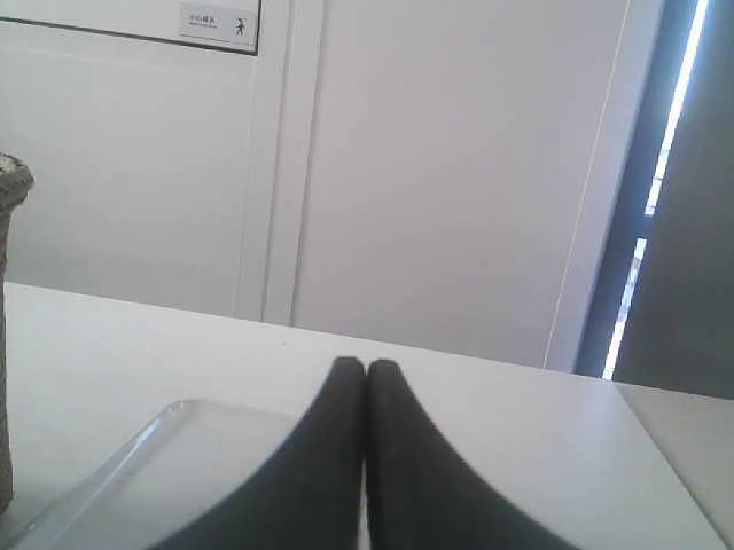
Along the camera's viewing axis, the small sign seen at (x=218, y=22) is 979 millimeters out.
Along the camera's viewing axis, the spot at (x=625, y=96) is 900 millimeters out.
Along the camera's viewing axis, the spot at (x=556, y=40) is 898 millimeters out.
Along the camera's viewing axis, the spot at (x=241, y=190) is 1029 millimeters out.
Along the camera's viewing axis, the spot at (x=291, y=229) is 1027 millimeters out.
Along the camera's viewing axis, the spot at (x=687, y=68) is 874 millimeters out.
